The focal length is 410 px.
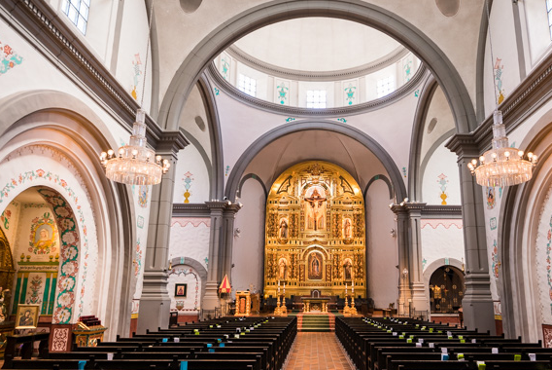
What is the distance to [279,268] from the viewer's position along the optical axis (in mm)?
23876

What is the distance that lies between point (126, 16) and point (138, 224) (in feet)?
15.1

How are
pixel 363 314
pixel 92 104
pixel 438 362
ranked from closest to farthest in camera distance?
pixel 438 362 → pixel 92 104 → pixel 363 314

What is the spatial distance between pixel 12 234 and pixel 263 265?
567 inches

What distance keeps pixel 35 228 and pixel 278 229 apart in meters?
14.6

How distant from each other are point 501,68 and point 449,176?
10217mm

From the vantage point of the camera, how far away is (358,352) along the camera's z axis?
8.29 meters

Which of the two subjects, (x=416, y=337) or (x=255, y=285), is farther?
(x=255, y=285)

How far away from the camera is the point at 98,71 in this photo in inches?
329

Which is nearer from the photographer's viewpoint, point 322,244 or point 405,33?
point 405,33

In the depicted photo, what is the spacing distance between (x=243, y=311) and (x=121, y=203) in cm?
1280

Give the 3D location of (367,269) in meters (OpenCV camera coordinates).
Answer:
(5.44, 4.93, 23.40)

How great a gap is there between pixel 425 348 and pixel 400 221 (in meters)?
14.2

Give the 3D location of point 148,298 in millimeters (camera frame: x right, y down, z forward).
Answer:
(-2959, 2704, 10018)

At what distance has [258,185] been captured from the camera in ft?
80.0

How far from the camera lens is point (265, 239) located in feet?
80.0

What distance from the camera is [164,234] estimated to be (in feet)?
34.5

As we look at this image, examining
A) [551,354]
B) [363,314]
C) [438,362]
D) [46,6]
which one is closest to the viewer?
[438,362]

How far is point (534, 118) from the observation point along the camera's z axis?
7.77 meters

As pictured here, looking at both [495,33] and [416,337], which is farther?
[495,33]

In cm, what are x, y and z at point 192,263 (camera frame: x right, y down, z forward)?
(-373, 367, 1947)

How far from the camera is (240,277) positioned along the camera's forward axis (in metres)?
22.3

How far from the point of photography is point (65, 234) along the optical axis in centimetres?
845
